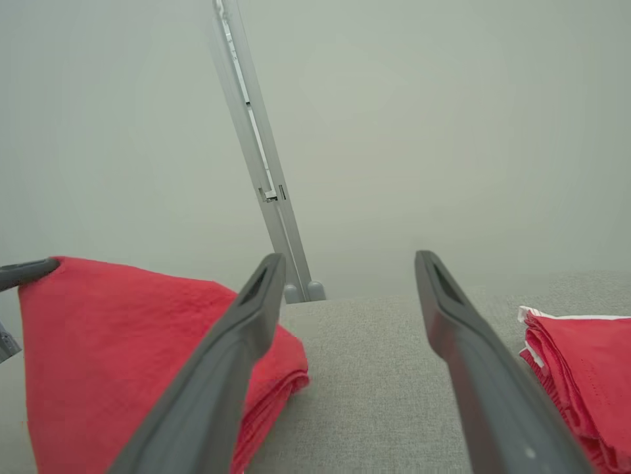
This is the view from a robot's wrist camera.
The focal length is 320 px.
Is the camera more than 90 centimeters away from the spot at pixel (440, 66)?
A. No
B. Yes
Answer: A. No
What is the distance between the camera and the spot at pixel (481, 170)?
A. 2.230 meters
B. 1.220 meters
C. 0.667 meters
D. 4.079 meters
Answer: C. 0.667 meters
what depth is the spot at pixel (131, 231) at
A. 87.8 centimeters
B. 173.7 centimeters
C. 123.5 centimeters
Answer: A. 87.8 centimeters
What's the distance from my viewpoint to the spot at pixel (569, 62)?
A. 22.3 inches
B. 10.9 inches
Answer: A. 22.3 inches
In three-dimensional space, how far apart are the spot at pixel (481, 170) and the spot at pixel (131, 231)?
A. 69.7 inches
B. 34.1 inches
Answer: B. 34.1 inches
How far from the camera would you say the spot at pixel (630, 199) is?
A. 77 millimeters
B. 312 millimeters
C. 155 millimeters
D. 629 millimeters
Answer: D. 629 millimeters
